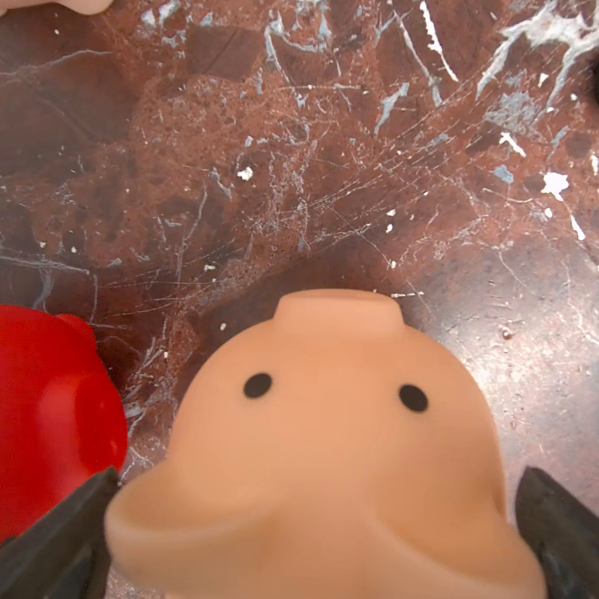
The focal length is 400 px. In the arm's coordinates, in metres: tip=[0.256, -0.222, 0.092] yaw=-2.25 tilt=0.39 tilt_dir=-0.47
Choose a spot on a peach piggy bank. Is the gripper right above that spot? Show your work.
Peach piggy bank: at (320, 506)
Spot straight below the gripper: (316, 492)
Offset right in the picture ~ 0.003 m
Offset up in the picture ~ 0.008 m, ignoring height (the point only appears below the landing spot because of the viewpoint)
Picture right, in the arm's axes = (cos(yaw), sin(yaw)) = (cos(-2.25), sin(-2.25)) = (-0.628, -0.778)
Picture up, in the arm's axes = (-sin(yaw), cos(yaw)) = (0.778, -0.628)
Move = offset right * picture right + offset up * picture up = 0.003 * (-0.628, -0.778) + 0.008 * (0.778, -0.628) = (0.004, -0.007) m
Target = tip + move = (0.256, -0.222) + (0.004, -0.007) = (0.260, -0.229) m
Length of the move = sqrt(0.004**2 + (-0.007)**2) = 0.008 m
Lined up (within 0.02 m)? 0.008 < 0.02, so yes
